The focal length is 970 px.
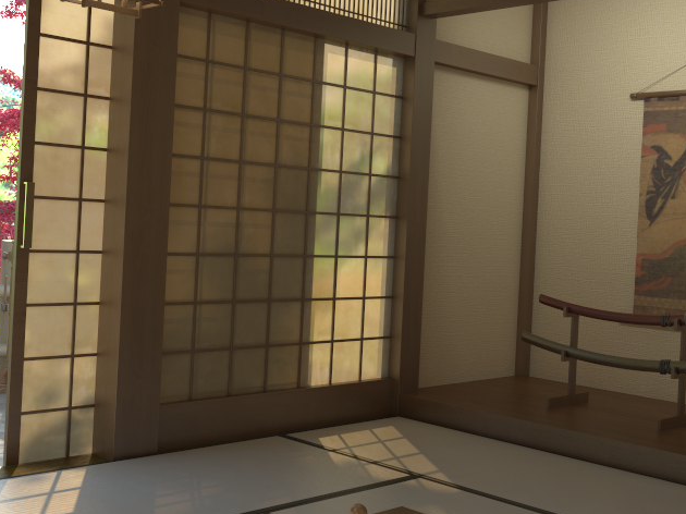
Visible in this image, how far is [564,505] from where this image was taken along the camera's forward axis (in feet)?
14.0

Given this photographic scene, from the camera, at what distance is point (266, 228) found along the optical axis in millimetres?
5290

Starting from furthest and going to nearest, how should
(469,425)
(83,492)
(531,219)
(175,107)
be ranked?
1. (531,219)
2. (469,425)
3. (175,107)
4. (83,492)

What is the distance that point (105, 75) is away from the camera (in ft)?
15.2

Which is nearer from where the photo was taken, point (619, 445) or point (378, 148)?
point (619, 445)

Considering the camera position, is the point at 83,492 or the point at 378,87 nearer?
the point at 83,492

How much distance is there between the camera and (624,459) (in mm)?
5002

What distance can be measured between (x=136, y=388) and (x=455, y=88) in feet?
9.89

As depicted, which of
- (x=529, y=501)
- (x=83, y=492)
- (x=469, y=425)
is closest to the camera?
(x=83, y=492)

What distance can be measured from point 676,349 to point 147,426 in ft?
11.4

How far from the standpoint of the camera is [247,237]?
17.1ft

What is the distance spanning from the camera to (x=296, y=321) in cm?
550

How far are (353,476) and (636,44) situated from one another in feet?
12.0

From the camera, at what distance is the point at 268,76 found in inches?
206

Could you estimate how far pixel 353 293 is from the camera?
19.1 ft

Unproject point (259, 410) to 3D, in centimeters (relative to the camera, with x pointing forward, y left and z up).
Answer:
(527, 45, -83)

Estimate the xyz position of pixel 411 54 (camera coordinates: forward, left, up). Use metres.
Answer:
(5.93, -0.42, 1.25)

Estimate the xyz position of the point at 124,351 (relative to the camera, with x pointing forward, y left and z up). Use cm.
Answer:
(458, 104, -45)

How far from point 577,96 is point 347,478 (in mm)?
3542

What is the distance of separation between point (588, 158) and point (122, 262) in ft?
11.8

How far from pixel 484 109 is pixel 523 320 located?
1.55 meters

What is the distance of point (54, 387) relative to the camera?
179 inches

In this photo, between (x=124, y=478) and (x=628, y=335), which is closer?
(x=124, y=478)
